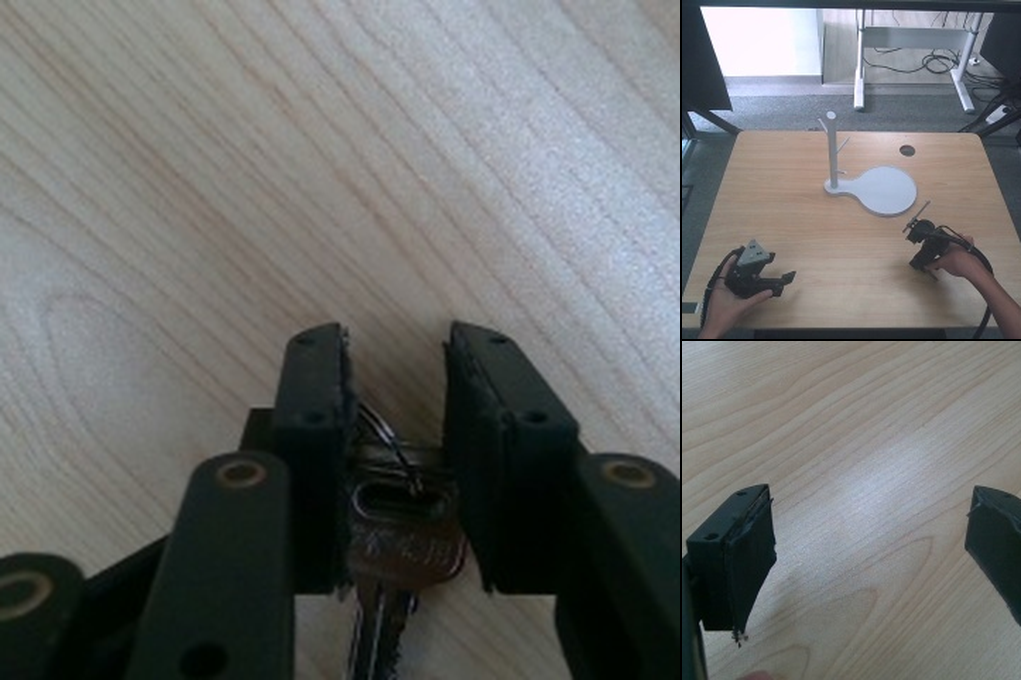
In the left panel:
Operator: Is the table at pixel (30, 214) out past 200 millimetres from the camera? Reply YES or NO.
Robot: NO
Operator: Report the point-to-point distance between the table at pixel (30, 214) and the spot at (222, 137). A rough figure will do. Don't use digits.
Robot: Forty millimetres
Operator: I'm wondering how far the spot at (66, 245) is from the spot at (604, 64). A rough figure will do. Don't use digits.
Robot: One hundred millimetres
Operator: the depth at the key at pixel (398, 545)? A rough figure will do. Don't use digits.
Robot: Ninety millimetres
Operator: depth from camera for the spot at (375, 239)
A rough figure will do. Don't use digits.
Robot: One hundred nine millimetres
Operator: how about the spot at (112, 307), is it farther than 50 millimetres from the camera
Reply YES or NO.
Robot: YES
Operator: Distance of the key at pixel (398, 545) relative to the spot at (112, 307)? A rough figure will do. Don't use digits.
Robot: Sixty-nine millimetres
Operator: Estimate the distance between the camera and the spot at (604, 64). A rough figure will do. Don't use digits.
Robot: One hundred one millimetres
